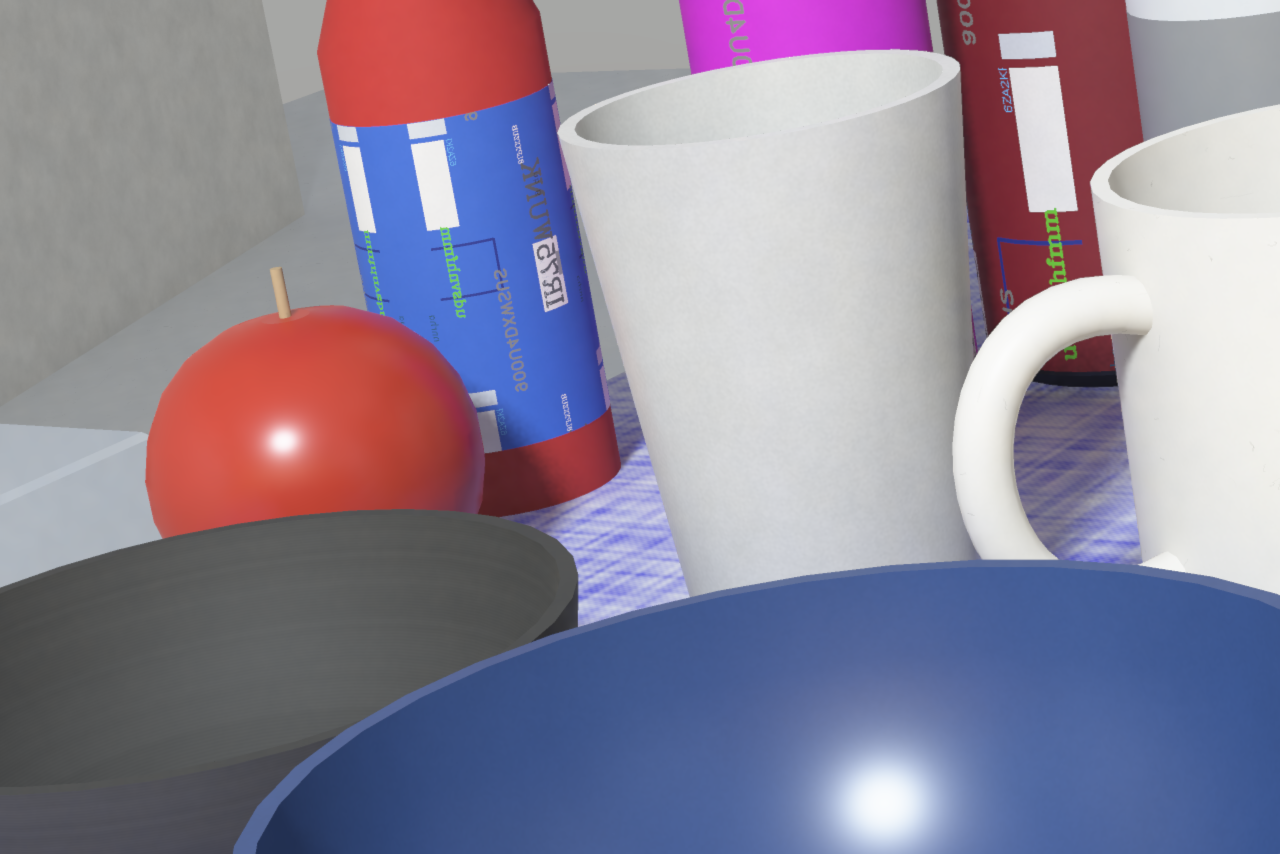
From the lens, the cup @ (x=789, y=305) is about 0.582 meters away.
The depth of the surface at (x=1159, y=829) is 0.478 meters.
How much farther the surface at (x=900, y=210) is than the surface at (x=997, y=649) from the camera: 0.087 meters.
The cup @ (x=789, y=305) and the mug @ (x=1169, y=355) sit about 0.063 meters from each other.
